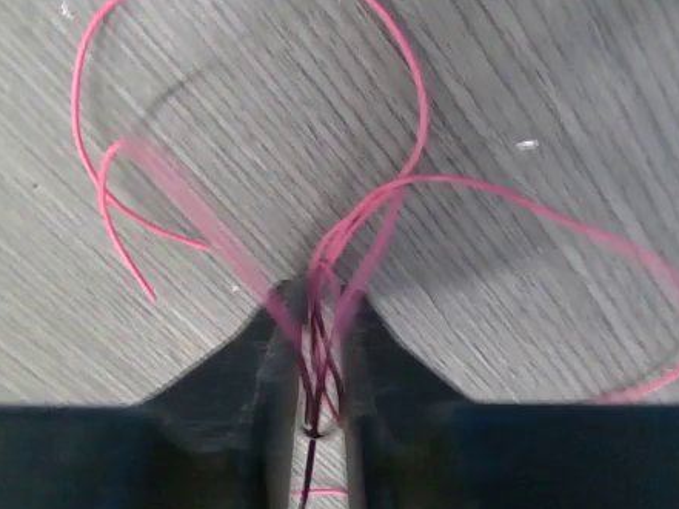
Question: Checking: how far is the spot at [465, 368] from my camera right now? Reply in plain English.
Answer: Around 17.1 centimeters.

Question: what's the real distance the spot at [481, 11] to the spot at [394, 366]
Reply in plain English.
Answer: Just about 6.6 centimeters.

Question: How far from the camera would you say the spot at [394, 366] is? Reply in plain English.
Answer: It's 9.6 centimeters away.

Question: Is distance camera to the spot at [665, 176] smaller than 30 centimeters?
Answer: Yes.

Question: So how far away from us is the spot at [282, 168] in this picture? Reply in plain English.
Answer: It's about 13.8 centimeters away.

